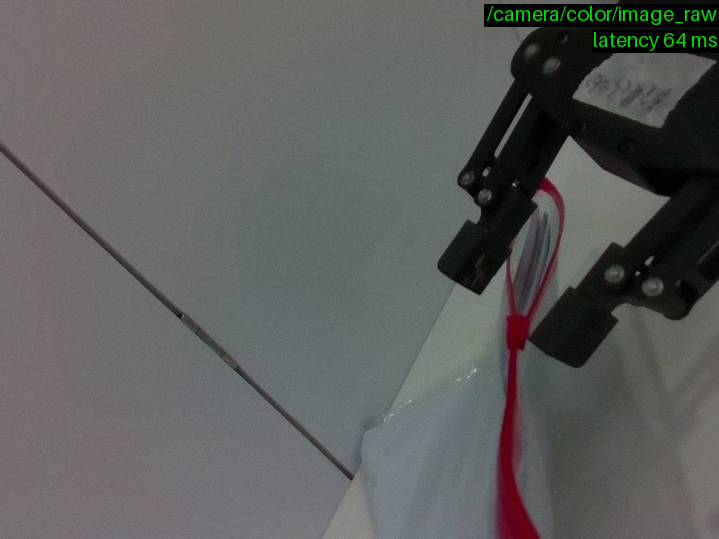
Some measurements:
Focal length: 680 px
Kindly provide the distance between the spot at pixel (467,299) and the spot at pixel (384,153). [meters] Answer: 0.119 m
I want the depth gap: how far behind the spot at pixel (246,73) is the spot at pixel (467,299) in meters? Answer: 0.095 m
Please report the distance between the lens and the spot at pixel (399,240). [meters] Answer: 0.474 m
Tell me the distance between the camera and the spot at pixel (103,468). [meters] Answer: 0.327 m
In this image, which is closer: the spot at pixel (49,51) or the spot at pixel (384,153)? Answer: The spot at pixel (49,51)
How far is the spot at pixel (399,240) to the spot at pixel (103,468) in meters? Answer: 0.240 m
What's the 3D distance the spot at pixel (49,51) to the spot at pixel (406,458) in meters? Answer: 0.290 m
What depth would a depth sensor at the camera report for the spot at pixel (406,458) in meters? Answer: 0.413 m
